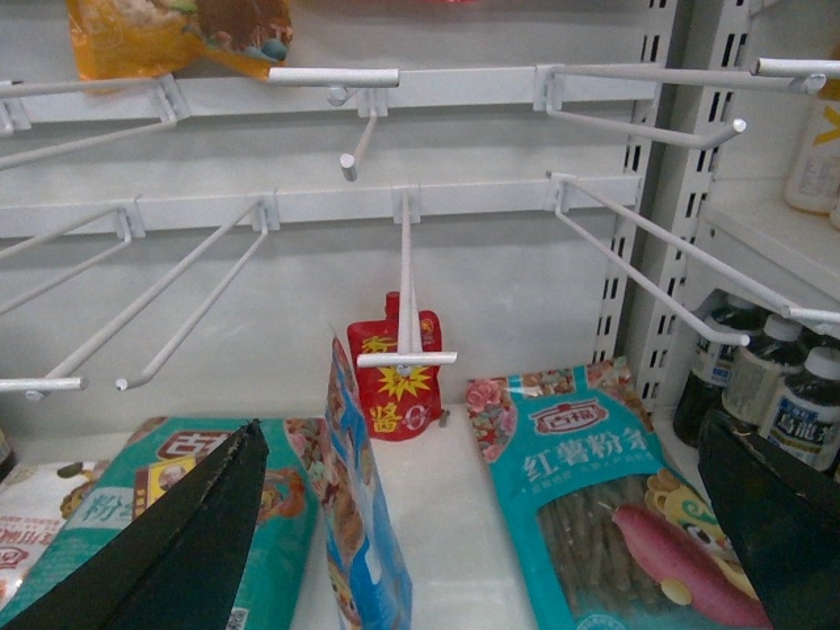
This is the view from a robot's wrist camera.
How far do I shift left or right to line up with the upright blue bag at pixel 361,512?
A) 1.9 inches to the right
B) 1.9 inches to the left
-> B
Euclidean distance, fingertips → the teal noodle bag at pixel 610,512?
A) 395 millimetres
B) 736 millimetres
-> A
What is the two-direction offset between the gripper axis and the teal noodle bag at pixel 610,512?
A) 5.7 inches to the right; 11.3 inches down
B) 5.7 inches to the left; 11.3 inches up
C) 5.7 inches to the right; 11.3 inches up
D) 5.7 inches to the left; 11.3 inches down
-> A
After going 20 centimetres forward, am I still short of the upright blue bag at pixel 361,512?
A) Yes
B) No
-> B
